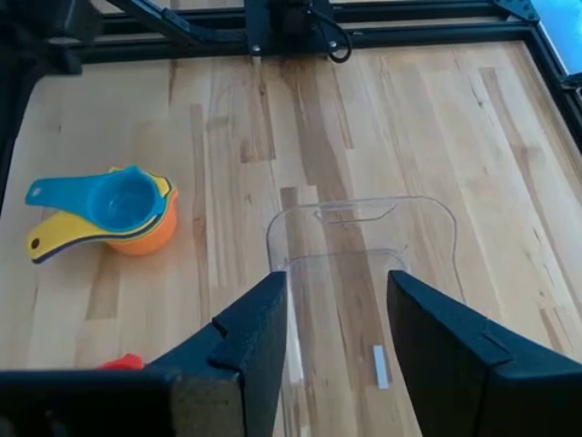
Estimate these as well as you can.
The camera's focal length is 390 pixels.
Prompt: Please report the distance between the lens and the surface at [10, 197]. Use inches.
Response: 18.0 inches.

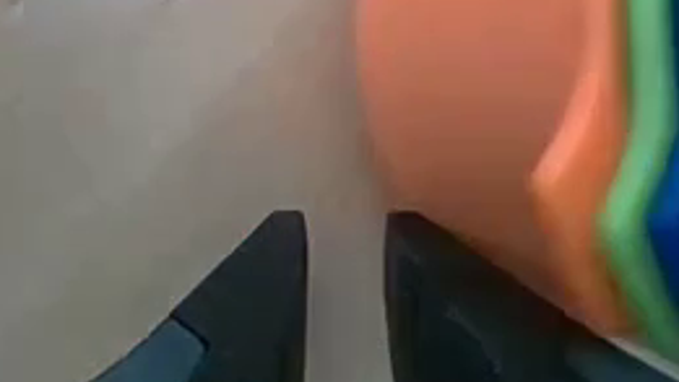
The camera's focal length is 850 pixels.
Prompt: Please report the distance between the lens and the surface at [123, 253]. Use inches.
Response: 4.1 inches.

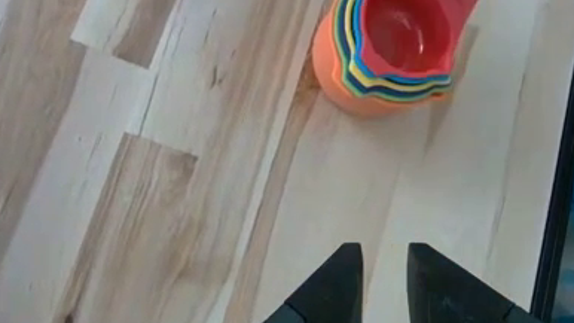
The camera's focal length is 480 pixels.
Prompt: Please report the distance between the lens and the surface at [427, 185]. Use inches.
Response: 13.4 inches.

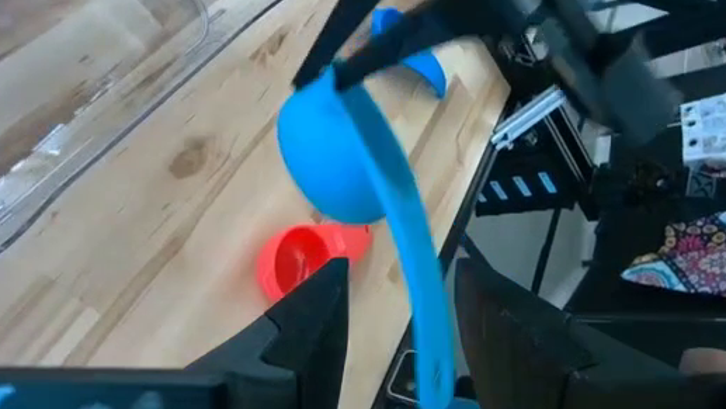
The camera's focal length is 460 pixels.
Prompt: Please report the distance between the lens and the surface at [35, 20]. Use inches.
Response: 10.3 inches.

